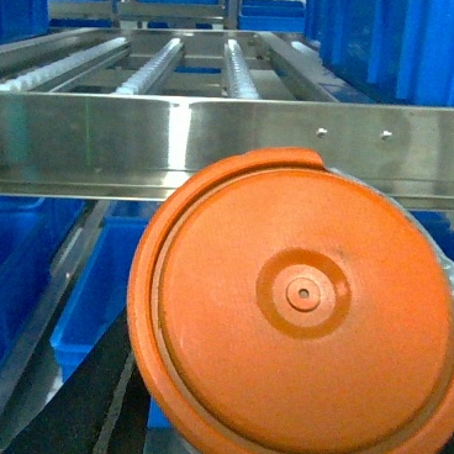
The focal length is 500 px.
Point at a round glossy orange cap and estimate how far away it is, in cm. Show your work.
Pixel: (300, 346)
Endpoints: (188, 440), (408, 220)
Size in pixels = √((408 - 188)² + (440 - 220)²) = 311 px
True size ≈ 4.2 cm
Depth = focal length × true size / size in pixels = 500 × 4.2 / 311 = 6.8 cm
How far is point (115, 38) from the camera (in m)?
1.27
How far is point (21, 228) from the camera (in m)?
1.14
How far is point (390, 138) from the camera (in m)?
0.43
